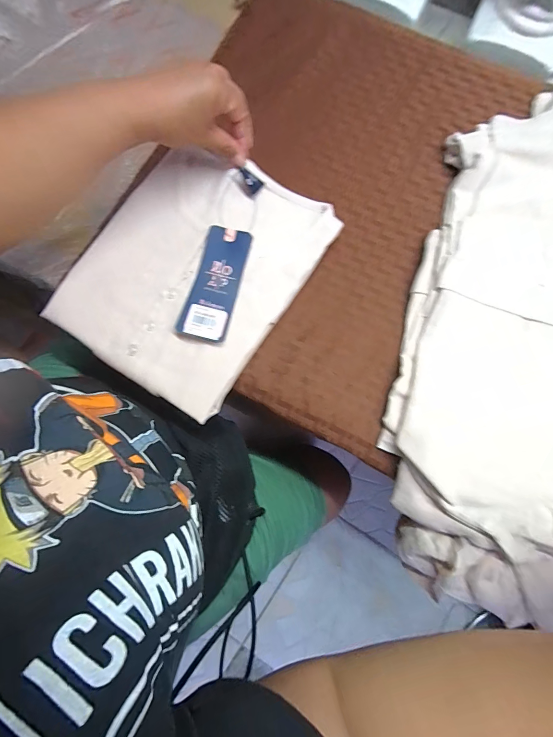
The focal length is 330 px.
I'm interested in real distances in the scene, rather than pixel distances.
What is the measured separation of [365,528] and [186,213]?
94.5cm

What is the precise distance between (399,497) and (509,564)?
3.91 inches

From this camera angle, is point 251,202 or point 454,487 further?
point 251,202

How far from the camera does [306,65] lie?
41.4 cm

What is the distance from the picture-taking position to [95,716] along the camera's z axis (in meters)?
0.129

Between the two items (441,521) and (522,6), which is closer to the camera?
(441,521)

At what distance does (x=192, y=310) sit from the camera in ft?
1.047

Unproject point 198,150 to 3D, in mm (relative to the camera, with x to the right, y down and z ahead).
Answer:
(-86, -241, 365)

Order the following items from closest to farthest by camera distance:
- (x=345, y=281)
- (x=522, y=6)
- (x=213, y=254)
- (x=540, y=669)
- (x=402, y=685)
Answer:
(x=540, y=669) → (x=402, y=685) → (x=213, y=254) → (x=345, y=281) → (x=522, y=6)

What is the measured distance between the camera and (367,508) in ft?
3.172

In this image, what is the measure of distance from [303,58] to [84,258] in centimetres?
36.8

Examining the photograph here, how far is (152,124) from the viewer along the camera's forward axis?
10.91 inches

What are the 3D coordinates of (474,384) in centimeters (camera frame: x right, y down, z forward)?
(19.2, 1.6, 32.1)

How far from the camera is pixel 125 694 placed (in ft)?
0.444

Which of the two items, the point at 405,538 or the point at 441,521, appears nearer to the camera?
the point at 441,521

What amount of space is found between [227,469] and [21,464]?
0.685ft

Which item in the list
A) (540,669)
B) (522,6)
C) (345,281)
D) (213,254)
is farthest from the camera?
(522,6)

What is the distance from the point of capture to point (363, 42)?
1.379ft

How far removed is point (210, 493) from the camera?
1.159ft

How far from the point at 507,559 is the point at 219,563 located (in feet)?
0.919

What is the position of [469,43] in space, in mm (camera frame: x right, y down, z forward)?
(268, -451, 458)

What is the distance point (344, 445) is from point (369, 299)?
163 millimetres

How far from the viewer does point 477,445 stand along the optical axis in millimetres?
303
